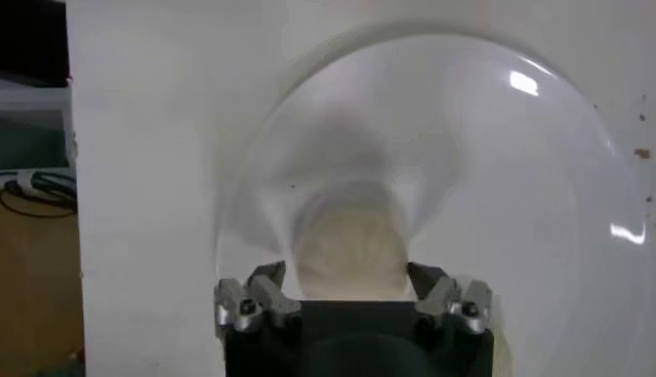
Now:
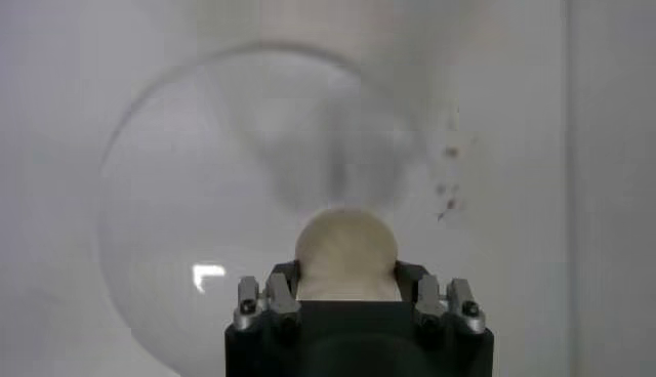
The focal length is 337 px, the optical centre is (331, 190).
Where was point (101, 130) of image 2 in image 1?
[211, 152]
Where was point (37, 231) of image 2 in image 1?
[144, 281]
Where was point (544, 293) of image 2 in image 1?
out of view
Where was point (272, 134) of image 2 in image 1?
[422, 144]
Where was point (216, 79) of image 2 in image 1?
[357, 76]
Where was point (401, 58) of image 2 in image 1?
[577, 33]
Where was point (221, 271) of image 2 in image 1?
hidden
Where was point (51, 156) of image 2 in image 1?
[154, 188]
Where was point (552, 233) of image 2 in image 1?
out of view
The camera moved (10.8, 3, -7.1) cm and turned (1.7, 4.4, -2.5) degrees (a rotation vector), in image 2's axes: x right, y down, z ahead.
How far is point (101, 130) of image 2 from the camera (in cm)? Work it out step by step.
In image 1: (211, 152)
Lens distortion: small
Without the rotation = (211, 152) rotated by (-1.7, -4.4, 2.5) degrees = (183, 155)
Disparity in x = 183 − 101 = 82 px
Pixels from centre = 183 − 331 = -148 px
Depth = (focal length × move right − pixels from centre × move ahead) ÷ disparity = (337 × 10.8 − (-148) × (-7.1)) ÷ 82 = (3639.6 − 1050.8) ÷ 82 = 2588.8 ÷ 82 = 31.6 cm
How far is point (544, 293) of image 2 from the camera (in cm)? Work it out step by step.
In image 1: out of view, so can't triangulate
Estimated depth ≈ 38.8 cm
